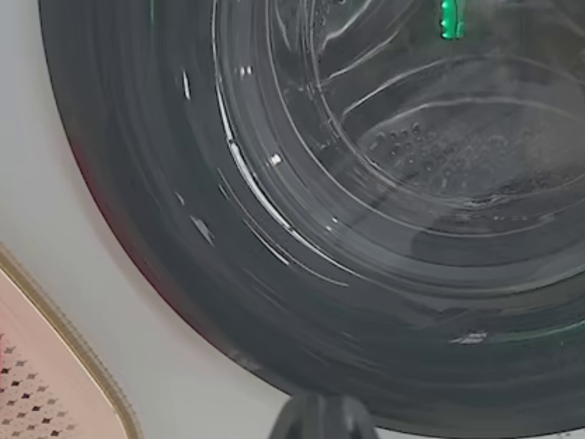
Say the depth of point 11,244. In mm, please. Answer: ~471 mm
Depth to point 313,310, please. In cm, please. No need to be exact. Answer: ~42 cm
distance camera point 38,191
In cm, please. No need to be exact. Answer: ~45 cm
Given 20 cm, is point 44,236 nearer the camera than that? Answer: No
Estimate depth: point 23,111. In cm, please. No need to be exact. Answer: ~43 cm
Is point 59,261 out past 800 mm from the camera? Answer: No
